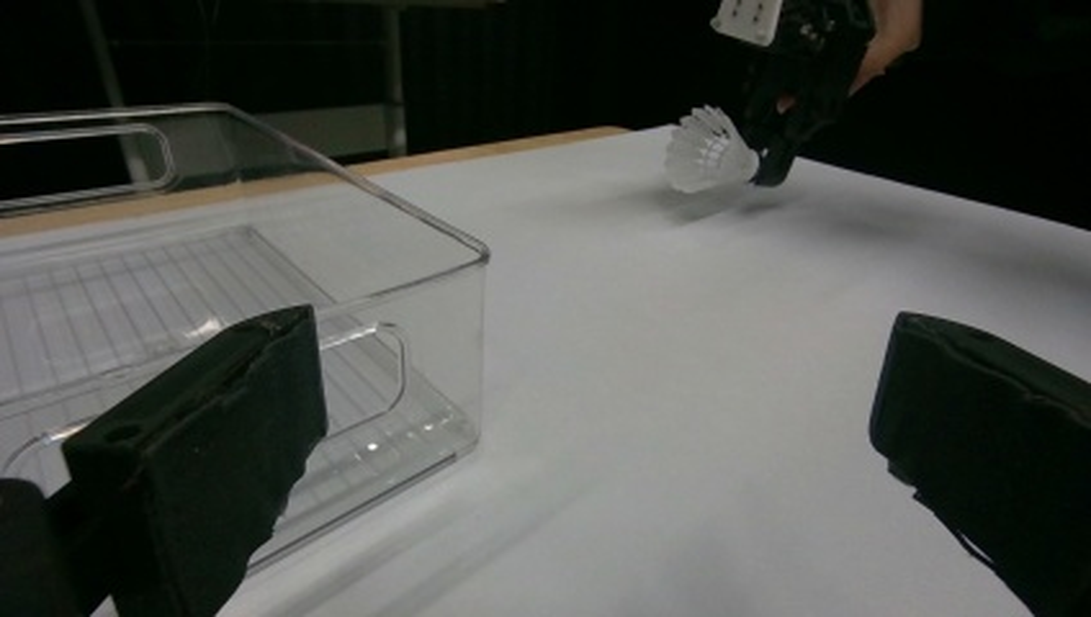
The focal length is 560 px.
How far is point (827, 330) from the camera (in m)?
0.305
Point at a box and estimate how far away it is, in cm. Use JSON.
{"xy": [194, 227], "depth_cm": 35.2}
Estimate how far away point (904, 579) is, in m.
0.175
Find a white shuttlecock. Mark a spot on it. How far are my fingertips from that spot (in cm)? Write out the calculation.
Where the fingertips would meet: at (593, 345), depth ~ 11.4 cm
White shuttlecock: at (711, 155), depth ~ 41.4 cm
Ahead = object depth - fingertip depth = 41.4 - 11.4 = 30.0 cm
Right of the fingertips ~ 11.3 cm
Down from the fingertips ~ -12.2 cm
Straight-line distance = sqrt(ahead**2 + right**2 + down**2) = sqrt(30.0**2 + 11.3**2 + (-12.2)**2) = 34.3 cm
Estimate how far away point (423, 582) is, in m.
0.161
